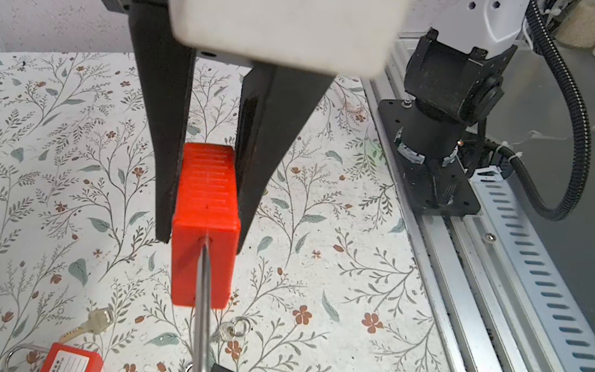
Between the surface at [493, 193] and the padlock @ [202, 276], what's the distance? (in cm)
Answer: Approximately 48.2 centimeters
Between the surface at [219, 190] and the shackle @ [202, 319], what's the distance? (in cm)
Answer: Approximately 4.3 centimeters
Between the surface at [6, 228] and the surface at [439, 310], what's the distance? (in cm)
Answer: Approximately 47.4 centimeters
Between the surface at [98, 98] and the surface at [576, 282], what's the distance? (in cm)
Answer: Approximately 63.0 centimeters
